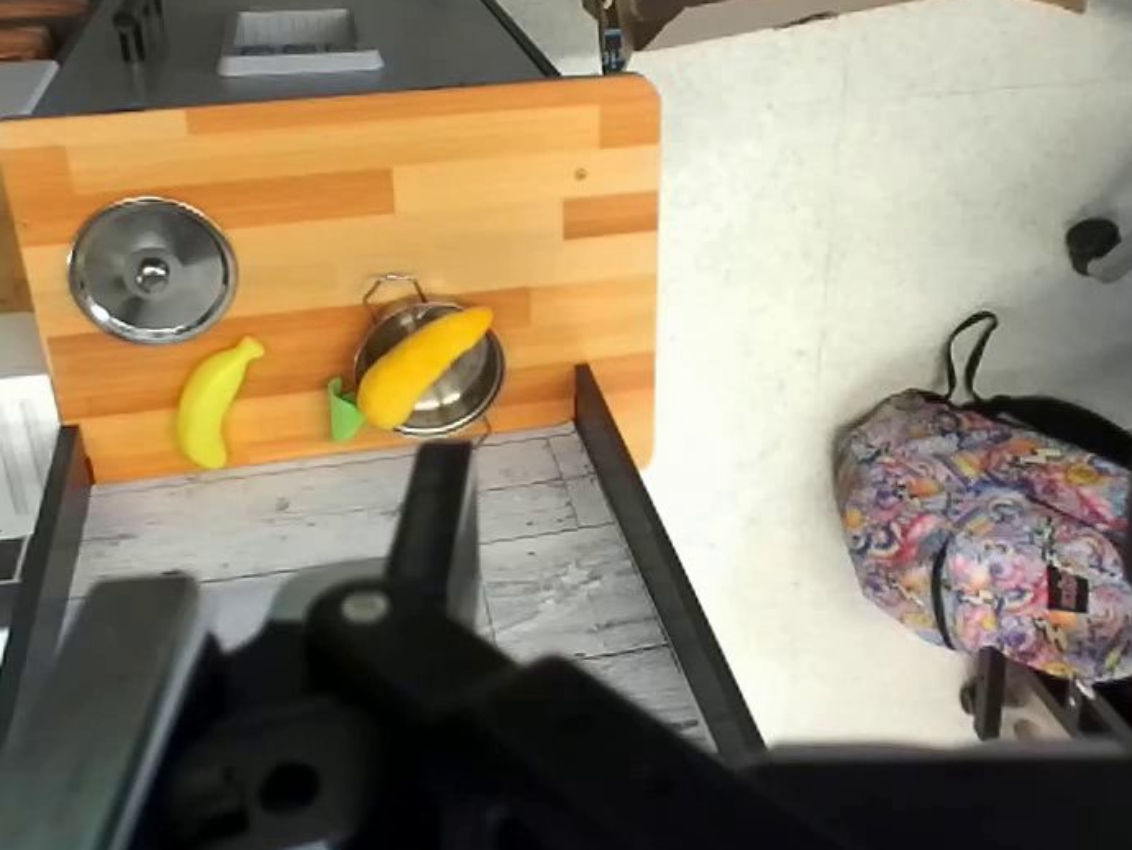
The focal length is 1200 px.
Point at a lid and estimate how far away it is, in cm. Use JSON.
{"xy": [155, 269], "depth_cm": 71.4}
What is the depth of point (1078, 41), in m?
1.389
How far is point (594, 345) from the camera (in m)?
0.810
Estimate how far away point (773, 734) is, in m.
1.786
